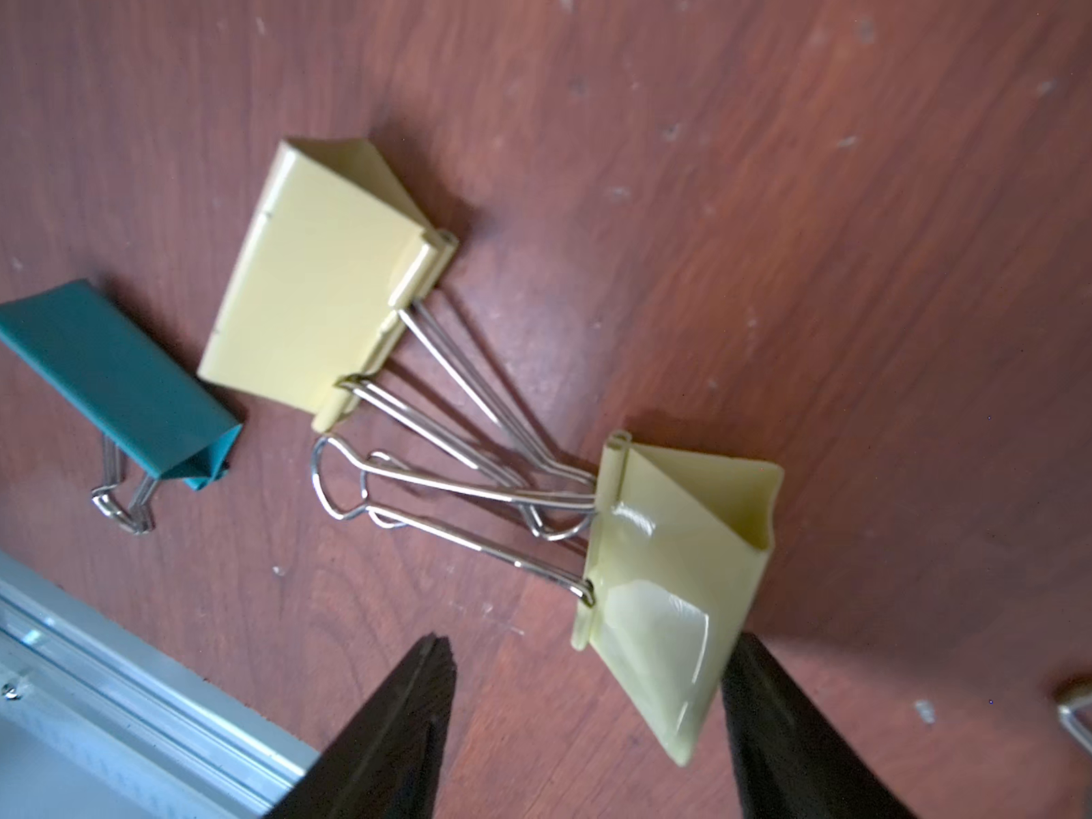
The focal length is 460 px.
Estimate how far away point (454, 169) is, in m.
0.080
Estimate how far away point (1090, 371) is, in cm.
6.7
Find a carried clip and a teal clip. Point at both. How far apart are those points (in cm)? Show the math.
Carried clip: pixel (345, 257), depth ~ 7.7 cm
Teal clip: pixel (157, 416), depth ~ 10.8 cm
Difference across the image ~ 6.6 cm
Depth difference = 10.8 - 7.7 = 3.1 cm
Distance = sqrt(difference across the image**2 + depth difference**2) = sqrt(6.6**2 + 3.1**2) = 7.3 cm
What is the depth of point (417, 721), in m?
0.071
